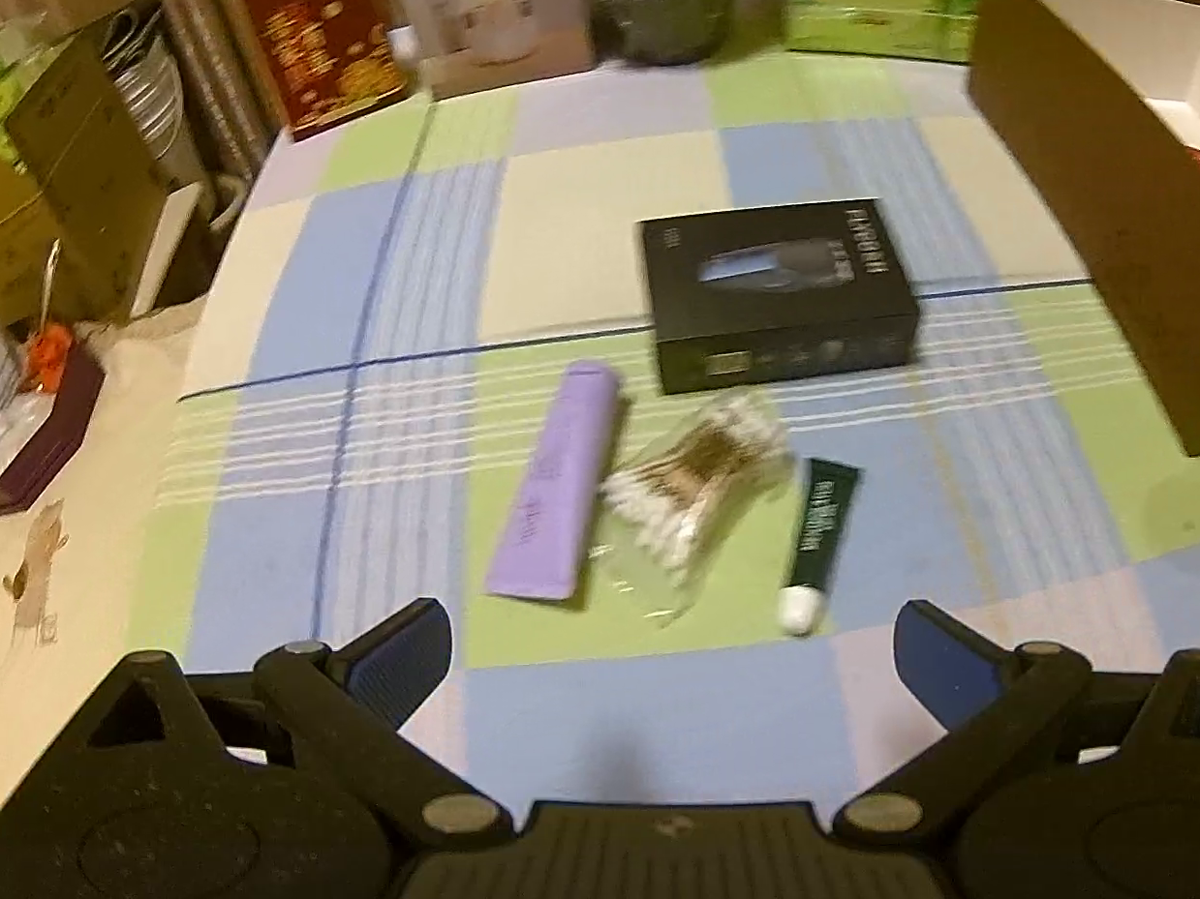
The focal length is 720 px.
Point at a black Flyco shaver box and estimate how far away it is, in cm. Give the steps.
Pixel: (782, 289)
Opposite edges: (652, 308), (906, 275)
Size in the image = sqrt((906 - 652)**2 + (308 - 275)**2) = 256 px
Real size ~ 12.2 cm
Distance from the camera = focal length * real size / size in the image = 720 * 12.2 / 256 = 34.3 cm
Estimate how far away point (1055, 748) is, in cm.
7.2
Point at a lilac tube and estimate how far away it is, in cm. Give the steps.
Pixel: (539, 552)
Opposite edges: (527, 471), (596, 497)
Size in the image = sqrt((596 - 527)**2 + (497 - 471)**2) = 74 px
Real size ~ 3.2 cm
Distance from the camera = focal length * real size / size in the image = 720 * 3.2 / 74 = 31.1 cm
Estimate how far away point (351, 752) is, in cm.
6.9
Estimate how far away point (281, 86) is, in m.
0.461
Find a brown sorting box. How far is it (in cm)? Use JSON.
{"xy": [1099, 80], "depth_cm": 31.5}
